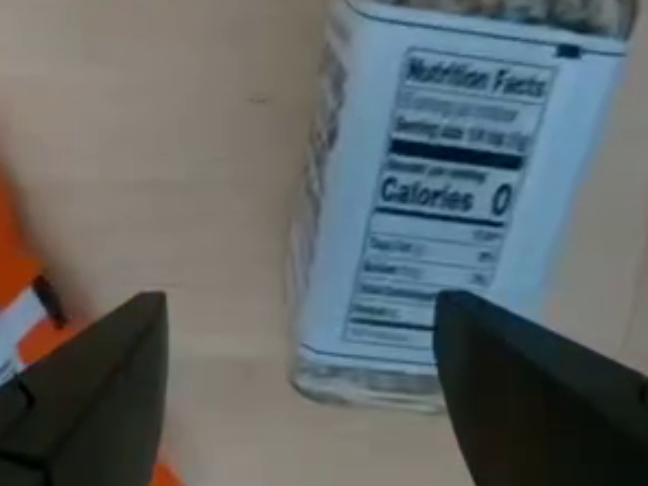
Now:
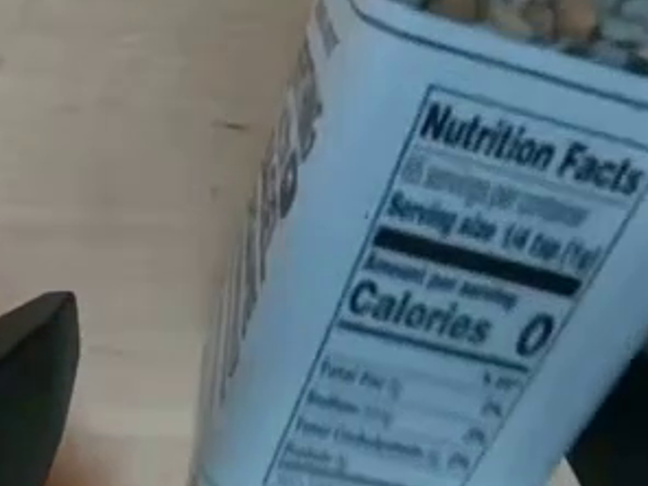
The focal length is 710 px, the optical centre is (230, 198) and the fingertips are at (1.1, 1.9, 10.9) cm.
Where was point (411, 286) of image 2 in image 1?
[418, 176]
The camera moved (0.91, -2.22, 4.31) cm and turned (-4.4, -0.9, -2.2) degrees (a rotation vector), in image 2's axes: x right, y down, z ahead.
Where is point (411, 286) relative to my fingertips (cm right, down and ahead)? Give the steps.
In image 1: (418, 176)
Lens distortion: small
Corrected for the turn = (418, 176) rotated by (4.4, 0.9, 2.2) degrees = (433, 129)
Shift in y = 129 − 286 = -157 px
Pixels from centre = 129 − 198 = -69 px
Depth = (focal length × move down − pixels from centre × move ahead) ÷ shift = (710 × (-2.22) − (-69) × 4.31) ÷ (-157) = (-1576.2 − (-297.39)) ÷ (-157) = -1278.81 ÷ (-157) = 8.1 cm
Right of the camera = (x − centre x) × depth ÷ focal length = (411 − 230) × 8.1 ÷ 710 = 2.1 cm
Down from the camera = (y − centre y) × depth ÷ focal length = (286 − 198) × 8.1 ÷ 710 = 1.0 cm
Offset = (right, down, depth) − fingertips = (2.1, 1.0, 8.1) − (1.1, 1.9, 10.9) = (1.0, -0.9, -2.8) cm
Between the fingers? maybe
